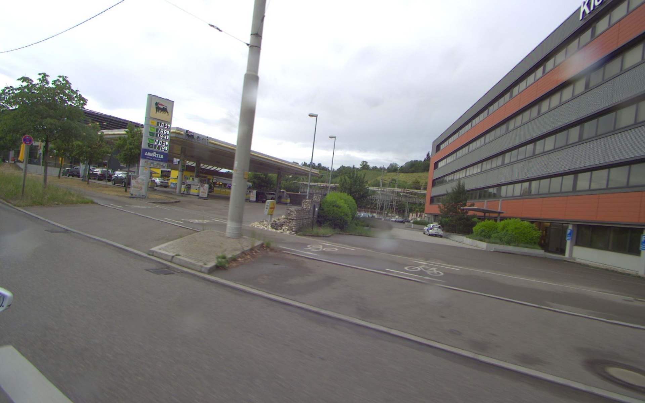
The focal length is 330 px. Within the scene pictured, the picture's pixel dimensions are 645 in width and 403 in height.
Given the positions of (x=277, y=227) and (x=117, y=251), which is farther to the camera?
(x=277, y=227)

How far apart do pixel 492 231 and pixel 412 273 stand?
2795cm

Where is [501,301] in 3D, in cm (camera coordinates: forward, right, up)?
(686, 367, -180)

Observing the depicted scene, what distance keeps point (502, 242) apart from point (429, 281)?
90.8ft

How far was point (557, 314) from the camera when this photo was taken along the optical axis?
630 centimetres

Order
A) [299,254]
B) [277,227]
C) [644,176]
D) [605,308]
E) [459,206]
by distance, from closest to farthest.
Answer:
[605,308] < [299,254] < [277,227] < [644,176] < [459,206]

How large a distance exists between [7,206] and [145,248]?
9749mm

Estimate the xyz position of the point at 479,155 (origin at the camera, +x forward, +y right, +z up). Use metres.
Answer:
(49.32, 23.18, 7.81)

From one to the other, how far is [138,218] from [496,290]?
13152mm

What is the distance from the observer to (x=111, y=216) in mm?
13411

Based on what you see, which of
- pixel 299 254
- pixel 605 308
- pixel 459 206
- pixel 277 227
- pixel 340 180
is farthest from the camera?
pixel 340 180

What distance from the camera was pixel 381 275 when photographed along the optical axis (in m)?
8.03

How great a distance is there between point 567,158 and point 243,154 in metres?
29.0

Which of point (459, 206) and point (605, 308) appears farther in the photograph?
point (459, 206)

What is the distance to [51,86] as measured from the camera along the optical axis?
1592 cm

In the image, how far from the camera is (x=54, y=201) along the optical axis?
563 inches

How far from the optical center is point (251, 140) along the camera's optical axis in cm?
1032

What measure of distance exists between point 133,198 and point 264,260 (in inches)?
696

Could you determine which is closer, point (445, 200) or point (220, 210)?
point (220, 210)

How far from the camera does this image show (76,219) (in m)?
11.8

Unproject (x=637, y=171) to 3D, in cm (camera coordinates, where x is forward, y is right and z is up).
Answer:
(2124, 2007, 239)

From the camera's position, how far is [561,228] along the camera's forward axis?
99.5ft

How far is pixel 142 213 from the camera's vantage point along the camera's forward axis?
15288 mm
